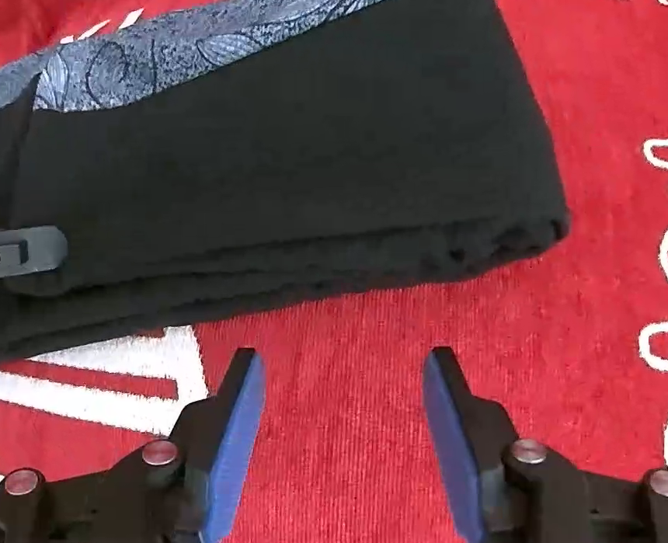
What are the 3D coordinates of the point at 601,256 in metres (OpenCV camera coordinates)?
(0.110, -0.005, 0.175)

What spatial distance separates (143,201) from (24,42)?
315 mm

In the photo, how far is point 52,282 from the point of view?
177 mm

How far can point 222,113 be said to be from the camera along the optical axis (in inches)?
7.24

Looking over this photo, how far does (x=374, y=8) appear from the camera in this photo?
0.179 meters

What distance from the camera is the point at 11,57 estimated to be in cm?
33.6

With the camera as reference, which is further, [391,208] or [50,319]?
[50,319]

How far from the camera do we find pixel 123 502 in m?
0.067

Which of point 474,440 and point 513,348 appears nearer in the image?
point 474,440

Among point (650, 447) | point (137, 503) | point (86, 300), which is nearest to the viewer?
point (137, 503)

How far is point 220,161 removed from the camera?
17.8 centimetres

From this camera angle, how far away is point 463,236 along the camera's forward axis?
0.518 ft

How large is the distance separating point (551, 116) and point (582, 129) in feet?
0.055

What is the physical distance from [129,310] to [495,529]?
16.4cm

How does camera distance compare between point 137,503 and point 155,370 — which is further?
point 155,370

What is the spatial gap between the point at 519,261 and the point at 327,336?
0.266ft

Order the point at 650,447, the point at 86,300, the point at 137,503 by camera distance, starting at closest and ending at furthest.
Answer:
the point at 137,503
the point at 650,447
the point at 86,300

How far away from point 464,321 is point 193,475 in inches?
4.96

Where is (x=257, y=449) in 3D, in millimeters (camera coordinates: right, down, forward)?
(-29, 69, 174)

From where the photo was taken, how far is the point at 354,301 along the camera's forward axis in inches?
7.30

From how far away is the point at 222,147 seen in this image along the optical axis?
0.180 metres

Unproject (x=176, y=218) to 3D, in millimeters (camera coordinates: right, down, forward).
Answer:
(-60, -20, 175)

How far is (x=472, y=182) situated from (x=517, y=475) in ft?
0.351
